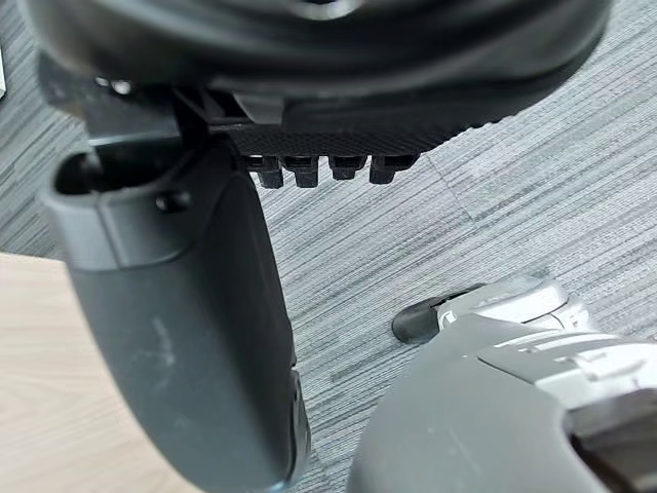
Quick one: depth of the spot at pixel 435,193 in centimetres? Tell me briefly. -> The distance between the lens and the spot at pixel 435,193 is 60.0 centimetres.
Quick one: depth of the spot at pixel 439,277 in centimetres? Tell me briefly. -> The distance between the lens and the spot at pixel 439,277 is 57.5 centimetres.
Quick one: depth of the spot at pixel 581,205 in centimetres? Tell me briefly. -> The distance between the lens and the spot at pixel 581,205 is 51.4 centimetres.
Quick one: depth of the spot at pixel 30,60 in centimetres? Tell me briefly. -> The distance between the lens and the spot at pixel 30,60 is 118.0 centimetres.
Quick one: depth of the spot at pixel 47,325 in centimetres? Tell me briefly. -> The distance between the lens and the spot at pixel 47,325 is 41.3 centimetres.
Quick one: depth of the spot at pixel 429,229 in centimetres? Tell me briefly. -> The distance between the lens and the spot at pixel 429,229 is 59.4 centimetres.
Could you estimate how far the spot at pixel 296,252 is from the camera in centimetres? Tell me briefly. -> The spot at pixel 296,252 sits 68.7 centimetres from the camera.
